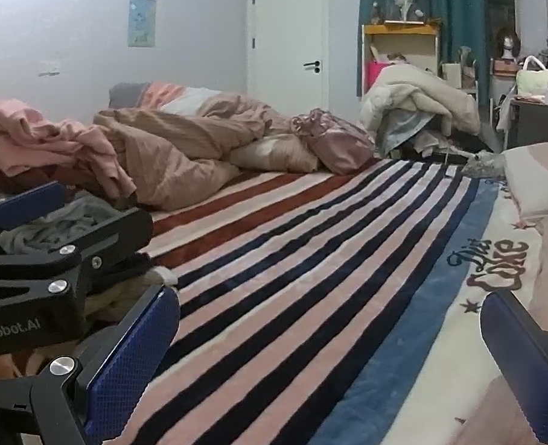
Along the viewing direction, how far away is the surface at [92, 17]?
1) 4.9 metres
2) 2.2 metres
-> 2
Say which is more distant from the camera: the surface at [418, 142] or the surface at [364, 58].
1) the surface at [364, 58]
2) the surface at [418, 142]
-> 1
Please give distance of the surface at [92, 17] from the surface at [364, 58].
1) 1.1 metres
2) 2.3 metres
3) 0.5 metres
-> 2
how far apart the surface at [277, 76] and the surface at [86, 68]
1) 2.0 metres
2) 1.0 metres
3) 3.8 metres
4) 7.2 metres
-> 1
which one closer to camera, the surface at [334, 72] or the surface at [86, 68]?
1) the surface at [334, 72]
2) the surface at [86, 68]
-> 2
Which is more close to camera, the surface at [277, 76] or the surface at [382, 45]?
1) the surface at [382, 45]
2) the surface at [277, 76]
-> 1
